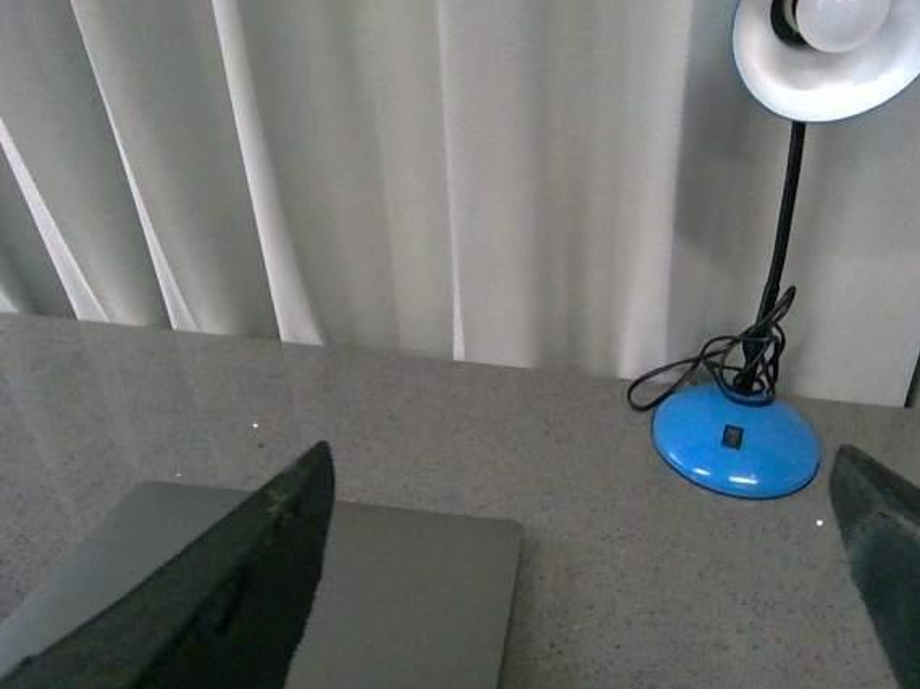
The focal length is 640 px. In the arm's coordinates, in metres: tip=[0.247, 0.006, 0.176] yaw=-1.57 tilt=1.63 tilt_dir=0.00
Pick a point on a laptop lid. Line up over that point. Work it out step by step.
Laptop lid: pixel (412, 601)
Where the gripper would land: below the picture
Gap right in the picture ≈ -0.080 m
Gap up in the picture ≈ 0.205 m
Picture right, in the arm's axes = (cos(yaw), sin(yaw)) = (cos(-1.57), sin(-1.57)) = (0.001, -1.000)
Picture up, in the arm's axes = (-sin(yaw), cos(yaw)) = (1.000, 0.001)
Move = gap right * picture right + gap up * picture up = -0.080 * (0.001, -1.000) + 0.205 * (1.000, 0.001) = (0.205, 0.080) m
Target = tip + move = (0.247, 0.006) + (0.205, 0.080) = (0.452, 0.086) m
Distance to move = sqrt(0.205^2 + 0.080^2) = 0.220 m
Lined up to begin with (within 0.02 m)? 0.220 >= 0.02, so no
